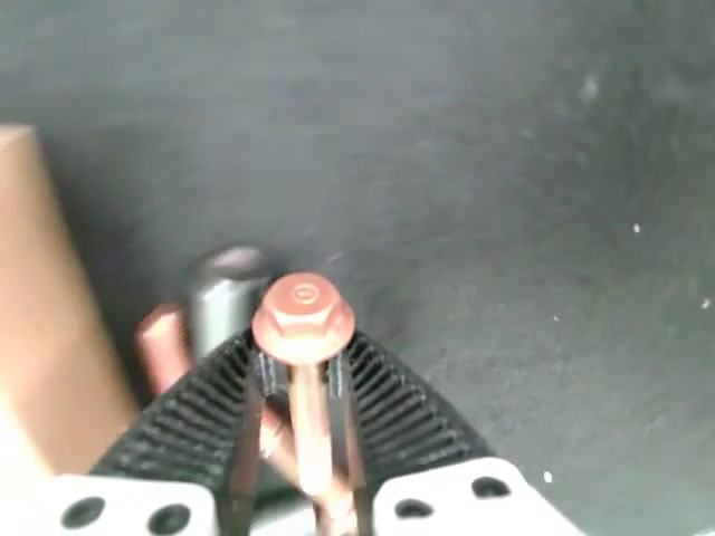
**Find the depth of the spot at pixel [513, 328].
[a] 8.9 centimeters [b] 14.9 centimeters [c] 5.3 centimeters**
[b] 14.9 centimeters

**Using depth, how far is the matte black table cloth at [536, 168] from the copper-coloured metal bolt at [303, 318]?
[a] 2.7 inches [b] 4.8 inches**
[a] 2.7 inches

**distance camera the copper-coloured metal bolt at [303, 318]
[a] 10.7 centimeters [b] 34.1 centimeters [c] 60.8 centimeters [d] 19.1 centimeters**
[a] 10.7 centimeters

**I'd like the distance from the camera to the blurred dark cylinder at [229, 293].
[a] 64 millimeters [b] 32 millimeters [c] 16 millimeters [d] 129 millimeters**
[d] 129 millimeters

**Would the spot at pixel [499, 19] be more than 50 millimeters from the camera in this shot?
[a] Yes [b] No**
[a] Yes

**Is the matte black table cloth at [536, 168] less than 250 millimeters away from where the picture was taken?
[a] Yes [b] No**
[a] Yes

